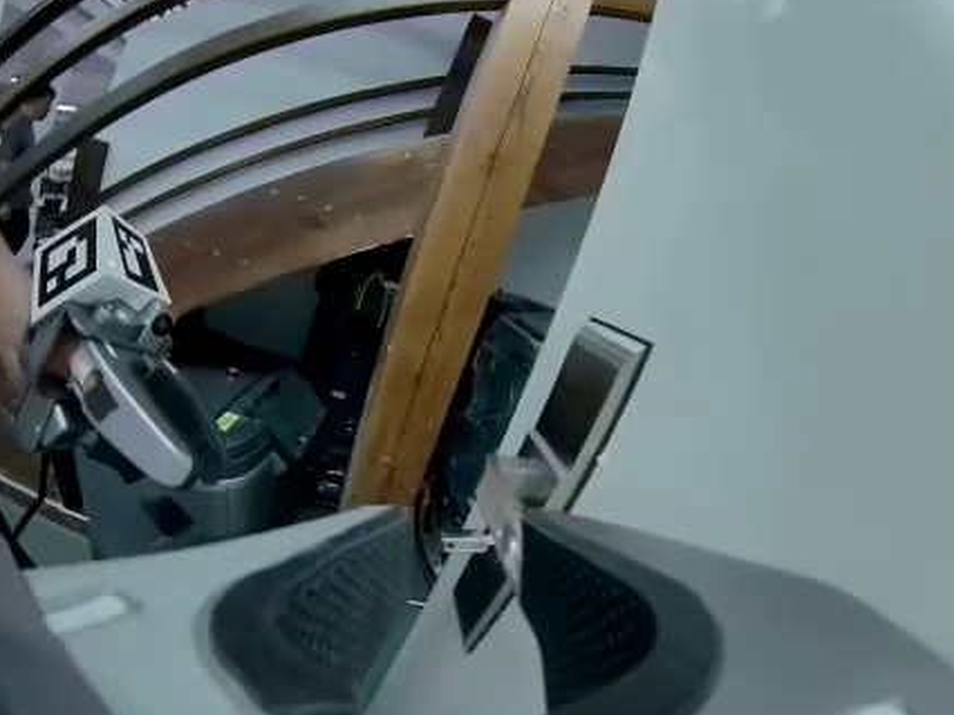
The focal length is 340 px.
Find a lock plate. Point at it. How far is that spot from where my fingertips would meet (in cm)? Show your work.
Where the fingertips would meet: pixel (440, 502), depth: about 10.7 cm
Lock plate: pixel (585, 400), depth: about 21.9 cm
Ahead = object depth - fingertip depth = 21.9 - 10.7 = 11.2 cm
Right of the fingertips: about 9.1 cm
Down from the fingertips: about -1.4 cm
Distance = sqrt(ahead^2 + right^2 + down^2) = sqrt(11.2^2 + 9.1^2 + (-1.4)^2) = 14.5 cm
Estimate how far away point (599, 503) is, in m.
0.189
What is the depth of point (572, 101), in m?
1.816
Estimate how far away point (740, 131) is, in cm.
14.3
